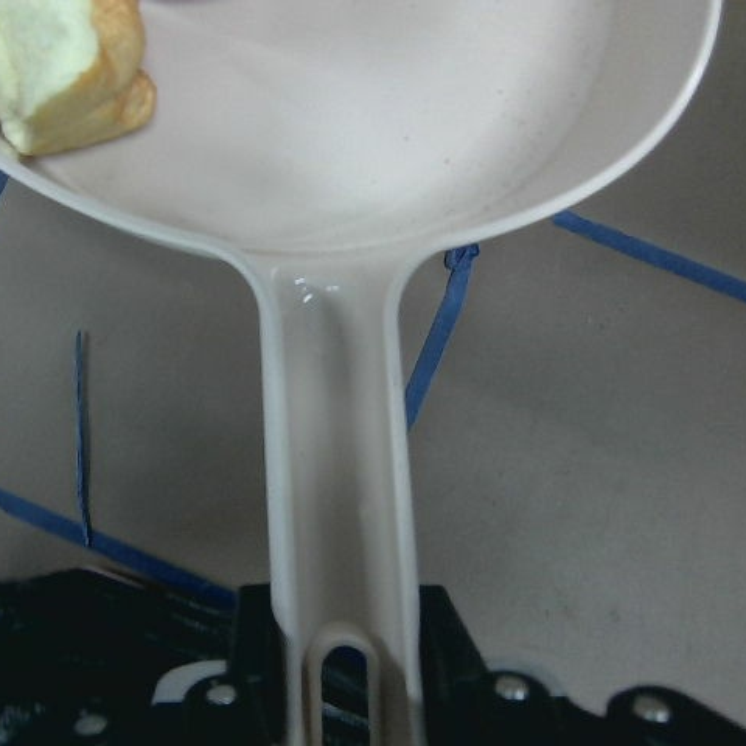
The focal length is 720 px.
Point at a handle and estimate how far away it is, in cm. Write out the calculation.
Pixel: (345, 583)
Edge pixels: (269, 505), (410, 499)
Size in pixels = sqrt((410 - 269)^2 + (505 - 499)^2) = 141 px
Actual size: about 3.1 cm
Depth = focal length * actual size / size in pixels = 720 * 3.1 / 141 = 15.8 cm
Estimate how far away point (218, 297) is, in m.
0.36
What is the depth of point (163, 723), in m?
0.11
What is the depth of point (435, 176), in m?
0.22
